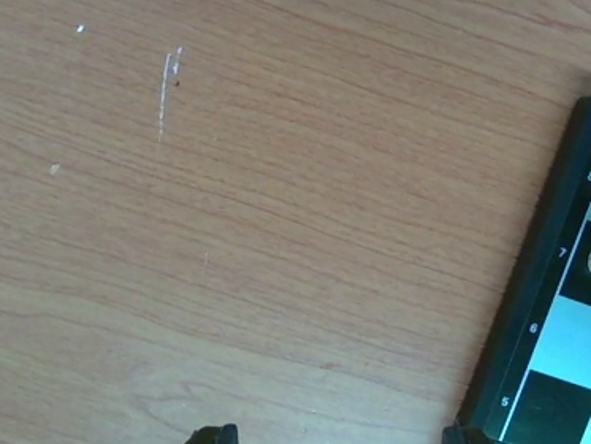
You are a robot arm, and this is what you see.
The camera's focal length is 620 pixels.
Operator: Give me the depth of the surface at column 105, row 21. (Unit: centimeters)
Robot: Estimated at 24.4cm.
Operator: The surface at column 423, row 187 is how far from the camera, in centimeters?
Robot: It's about 24.9cm away.
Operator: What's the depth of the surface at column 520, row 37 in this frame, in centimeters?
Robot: It's roughly 24.5cm from the lens.
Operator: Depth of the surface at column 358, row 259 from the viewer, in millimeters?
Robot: I'd say 251mm.
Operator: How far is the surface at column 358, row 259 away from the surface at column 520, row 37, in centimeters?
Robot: approx 11.1cm
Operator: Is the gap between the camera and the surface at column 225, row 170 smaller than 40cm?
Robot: yes
